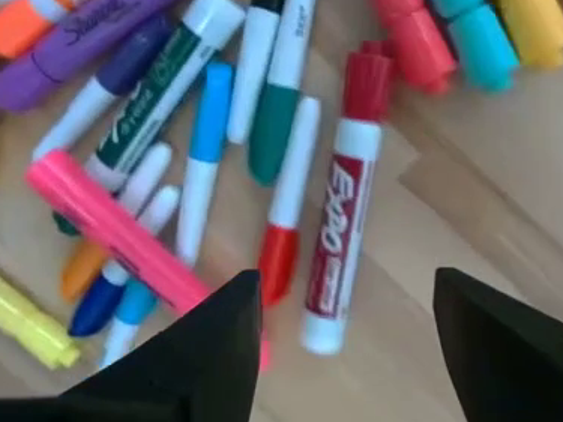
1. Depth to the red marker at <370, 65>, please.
The z-distance from the camera to the red marker at <370, 65> is 17cm.
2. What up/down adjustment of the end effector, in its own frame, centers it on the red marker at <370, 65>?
The TCP, moving up or down in the gripper frame to center on the red marker at <370, 65>, needs to go 4cm up.
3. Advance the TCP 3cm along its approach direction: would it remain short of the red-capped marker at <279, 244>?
Yes
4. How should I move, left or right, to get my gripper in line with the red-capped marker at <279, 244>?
Relative to the gripper, the red-capped marker at <279, 244> is on the left.
